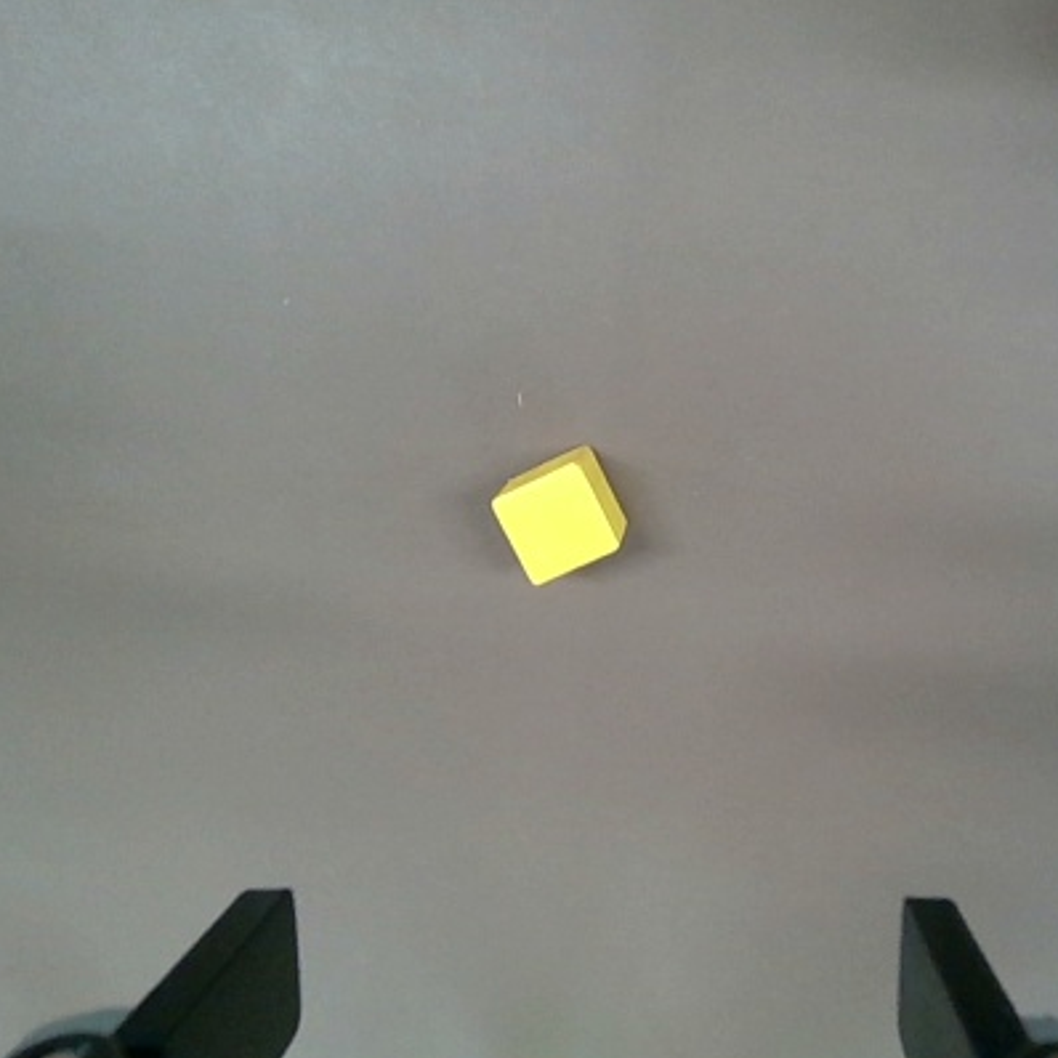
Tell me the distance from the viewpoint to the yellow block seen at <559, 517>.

510 mm

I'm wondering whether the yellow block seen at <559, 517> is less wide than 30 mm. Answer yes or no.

No

